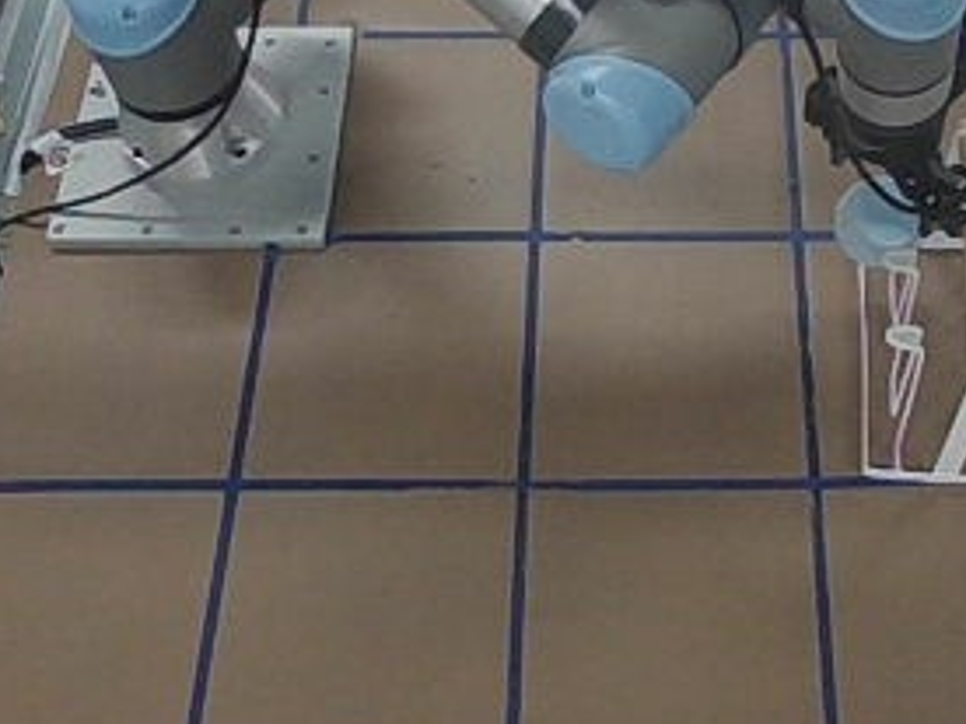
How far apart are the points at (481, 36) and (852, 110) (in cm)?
55.7
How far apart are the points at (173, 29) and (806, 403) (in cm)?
60.2
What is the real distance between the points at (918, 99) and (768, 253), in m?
0.369
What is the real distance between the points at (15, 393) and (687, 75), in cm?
71.2
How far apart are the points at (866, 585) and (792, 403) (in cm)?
16.6
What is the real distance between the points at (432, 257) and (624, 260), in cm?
17.5
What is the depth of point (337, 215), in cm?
119.0
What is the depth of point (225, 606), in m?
1.014
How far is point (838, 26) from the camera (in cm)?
76.9
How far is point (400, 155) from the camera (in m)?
1.226
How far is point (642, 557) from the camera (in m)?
1.033
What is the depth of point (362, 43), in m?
1.291
